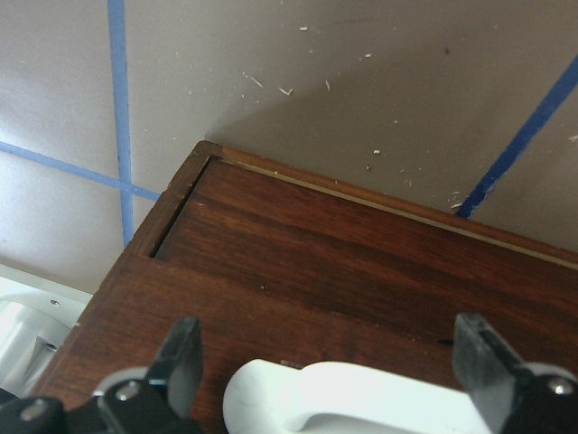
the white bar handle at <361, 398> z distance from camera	18 centimeters
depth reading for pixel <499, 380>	11 centimeters
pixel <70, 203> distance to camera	36 centimeters
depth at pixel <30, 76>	28 centimeters
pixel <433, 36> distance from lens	21 centimeters
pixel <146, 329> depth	18 centimeters
